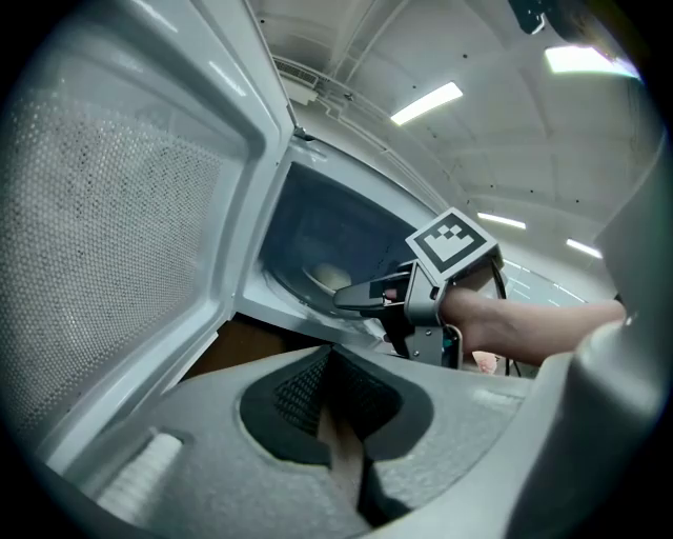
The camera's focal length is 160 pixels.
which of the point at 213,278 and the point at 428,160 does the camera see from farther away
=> the point at 428,160
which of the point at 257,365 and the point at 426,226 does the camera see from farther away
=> the point at 426,226
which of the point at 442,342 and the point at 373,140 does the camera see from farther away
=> the point at 373,140
